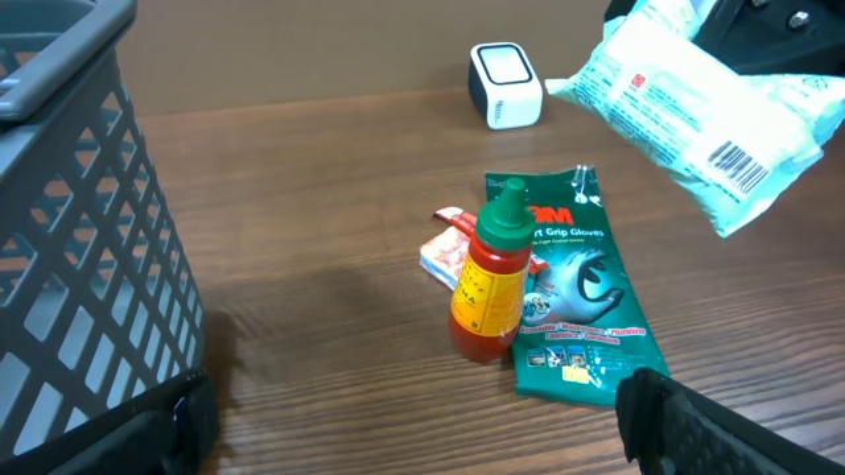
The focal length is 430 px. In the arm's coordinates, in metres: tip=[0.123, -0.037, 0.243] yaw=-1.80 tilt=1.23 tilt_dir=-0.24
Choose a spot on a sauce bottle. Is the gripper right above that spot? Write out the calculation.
Sauce bottle: at (489, 294)
Going straight down, the gripper lands: below the picture
Gap right in the picture: about 0.052 m
Gap up in the picture: about 0.152 m
Picture right, in the arm's axes = (cos(yaw), sin(yaw)) = (cos(-1.80), sin(-1.80)) = (-0.227, -0.974)
Picture up, in the arm's axes = (-sin(yaw), cos(yaw)) = (0.974, -0.227)
Move = gap right * picture right + gap up * picture up = 0.052 * (-0.227, -0.974) + 0.152 * (0.974, -0.227) = (0.136, -0.085) m
Goal = tip + move = (0.123, -0.037) + (0.136, -0.085) = (0.259, -0.122) m
Distance to move = sqrt(0.136^2 + (-0.085)^2) = 0.160 m
Lined up (within 0.02 m)? 0.160 >= 0.02, so no
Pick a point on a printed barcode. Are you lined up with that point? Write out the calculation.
Printed barcode: at (743, 172)
Going straight down, the gripper lands: below the picture
Gap right in the picture: about 0.142 m
Gap up in the picture: about 0.111 m
Picture right, in the arm's axes = (cos(yaw), sin(yaw)) = (cos(-1.80), sin(-1.80)) = (-0.227, -0.974)
Picture up, in the arm's axes = (-sin(yaw), cos(yaw)) = (0.974, -0.227)
Move = gap right * picture right + gap up * picture up = 0.142 * (-0.227, -0.974) + 0.111 * (0.974, -0.227) = (0.076, -0.164) m
Goal = tip + move = (0.123, -0.037) + (0.076, -0.164) = (0.199, -0.201) m
Distance to move = sqrt(0.076^2 + (-0.164)^2) = 0.181 m
Lined up (within 0.02 m)? 0.181 >= 0.02, so no
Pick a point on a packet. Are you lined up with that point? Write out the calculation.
Packet: at (585, 342)
Going straight down, the gripper lands: below the picture
Gap right in the picture: about 0.149 m
Gap up in the picture: about 0.159 m
Picture right, in the arm's axes = (cos(yaw), sin(yaw)) = (cos(-1.80), sin(-1.80)) = (-0.227, -0.974)
Picture up, in the arm's axes = (-sin(yaw), cos(yaw)) = (0.974, -0.227)
Move = gap right * picture right + gap up * picture up = 0.149 * (-0.227, -0.974) + 0.159 * (0.974, -0.227) = (0.121, -0.181) m
Goal = tip + move = (0.123, -0.037) + (0.121, -0.181) = (0.244, -0.218) m
Distance to move = sqrt(0.121^2 + (-0.181)^2) = 0.218 m
Lined up (within 0.02 m)? 0.218 >= 0.02, so no
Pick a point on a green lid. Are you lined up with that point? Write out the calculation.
Green lid: at (506, 218)
Going straight down, the gripper lands: below the picture
Gap right in the picture: about 0.057 m
Gap up in the picture: about 0.168 m
Picture right, in the arm's axes = (cos(yaw), sin(yaw)) = (cos(-1.80), sin(-1.80)) = (-0.227, -0.974)
Picture up, in the arm's axes = (-sin(yaw), cos(yaw)) = (0.974, -0.227)
Move = gap right * picture right + gap up * picture up = 0.057 * (-0.227, -0.974) + 0.168 * (0.974, -0.227) = (0.151, -0.094) m
Goal = tip + move = (0.123, -0.037) + (0.151, -0.094) = (0.274, -0.131) m
Distance to move = sqrt(0.151^2 + (-0.094)^2) = 0.178 m
Lined up (within 0.02 m)? 0.178 >= 0.02, so no
